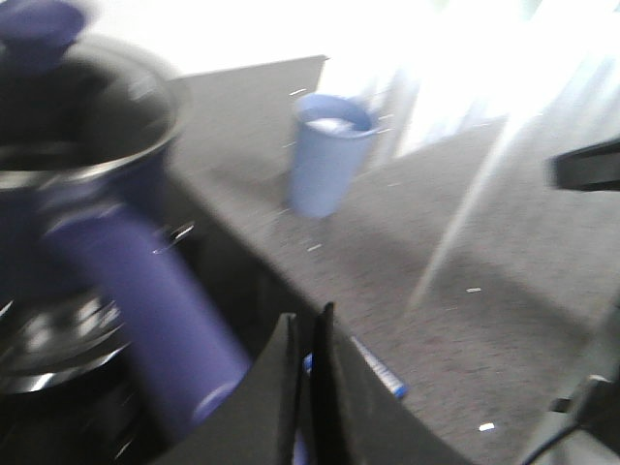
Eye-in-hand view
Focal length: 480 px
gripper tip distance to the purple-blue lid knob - 24 cm
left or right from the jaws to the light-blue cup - Right
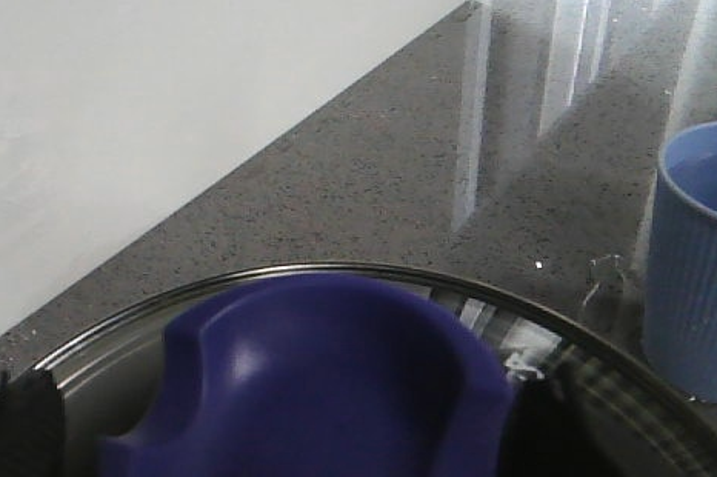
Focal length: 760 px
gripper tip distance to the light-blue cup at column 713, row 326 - 27 cm
